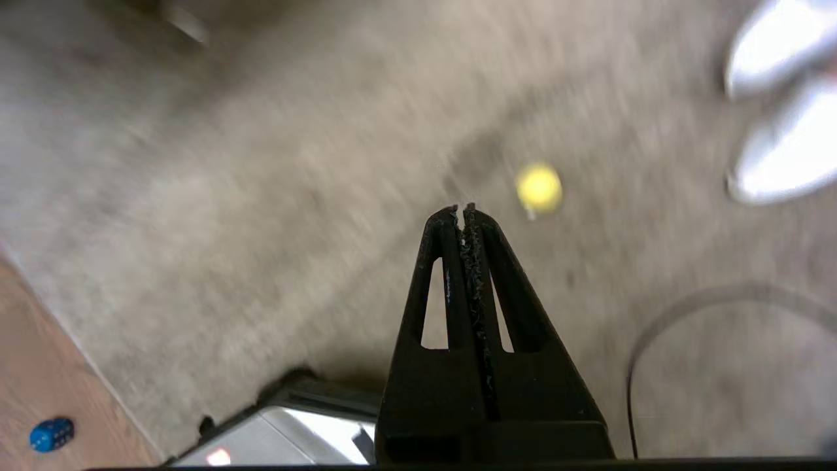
- more distant of the tennis ball / the blue die: The blue die
- distance from the blue die to the tennis ball: 41 in
